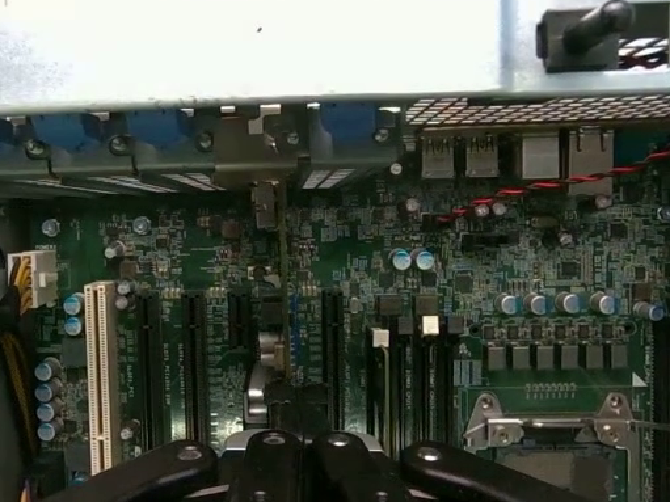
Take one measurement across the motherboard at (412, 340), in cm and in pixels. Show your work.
True span: about 27.4 cm
Edges: (36, 339), (652, 342)
Span in pixels = sqrt((652 - 36)^2 + (342 - 339)^2) = 616 px
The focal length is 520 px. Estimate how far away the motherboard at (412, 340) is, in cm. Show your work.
Distance = focal length * true span / span in pixels = 520 * 27.4 / 616 = 23.1 cm
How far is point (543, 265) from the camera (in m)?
0.224
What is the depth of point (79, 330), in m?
0.227
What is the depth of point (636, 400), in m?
0.224
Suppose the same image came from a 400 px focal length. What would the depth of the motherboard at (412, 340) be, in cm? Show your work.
Distance = focal length * true span / span in pixels = 400 * 27.4 / 616 = 17.8 cm
